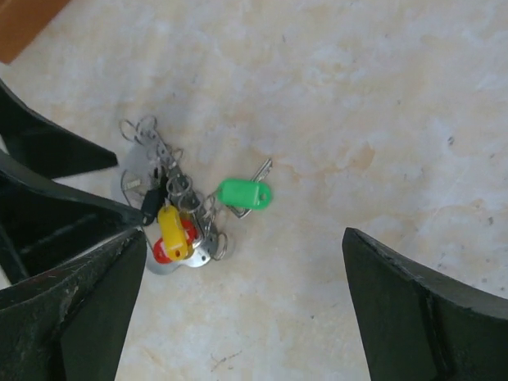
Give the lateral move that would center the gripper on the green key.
0.2 in left

